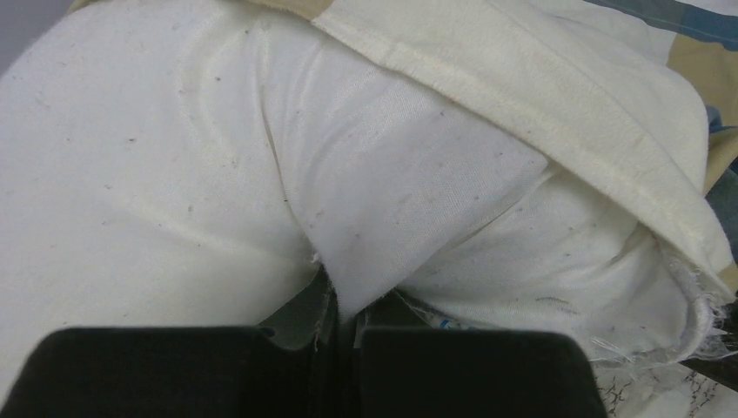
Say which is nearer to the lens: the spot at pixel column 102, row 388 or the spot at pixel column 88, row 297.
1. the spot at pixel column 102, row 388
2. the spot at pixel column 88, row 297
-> 1. the spot at pixel column 102, row 388
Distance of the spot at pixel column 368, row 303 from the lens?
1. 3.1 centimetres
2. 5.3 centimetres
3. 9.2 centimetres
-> 3. 9.2 centimetres
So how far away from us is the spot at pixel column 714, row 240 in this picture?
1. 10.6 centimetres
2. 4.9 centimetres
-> 1. 10.6 centimetres
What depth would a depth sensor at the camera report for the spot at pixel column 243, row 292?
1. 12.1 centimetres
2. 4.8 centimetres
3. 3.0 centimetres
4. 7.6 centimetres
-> 1. 12.1 centimetres
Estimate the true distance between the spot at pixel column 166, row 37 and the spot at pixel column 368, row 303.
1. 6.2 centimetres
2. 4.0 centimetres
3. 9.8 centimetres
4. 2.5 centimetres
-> 3. 9.8 centimetres
